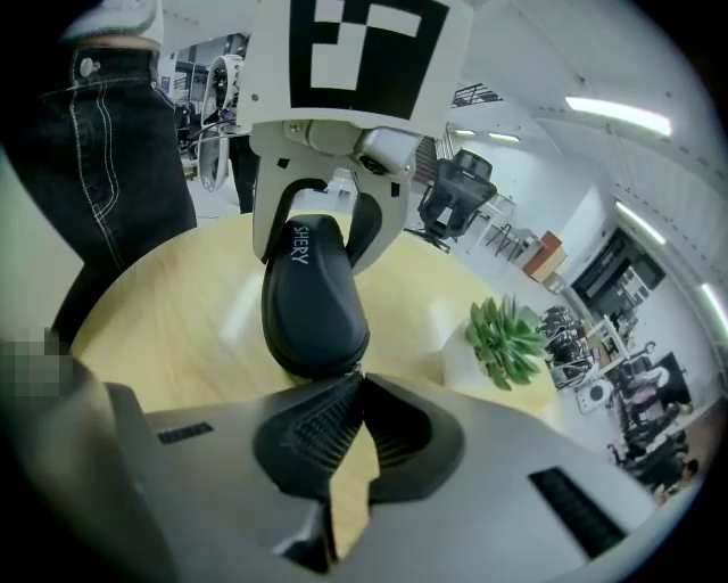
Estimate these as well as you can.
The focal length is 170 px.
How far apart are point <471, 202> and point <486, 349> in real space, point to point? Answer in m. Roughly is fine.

It comes to 1.6 metres.

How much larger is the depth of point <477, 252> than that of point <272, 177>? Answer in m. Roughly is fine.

Around 2.4 metres, I think.

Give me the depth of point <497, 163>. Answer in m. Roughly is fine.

Somewhere near 3.1 metres.

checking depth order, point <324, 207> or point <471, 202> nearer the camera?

Looks like point <471, 202>.

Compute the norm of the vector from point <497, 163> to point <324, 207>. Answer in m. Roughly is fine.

About 4.6 metres apart.

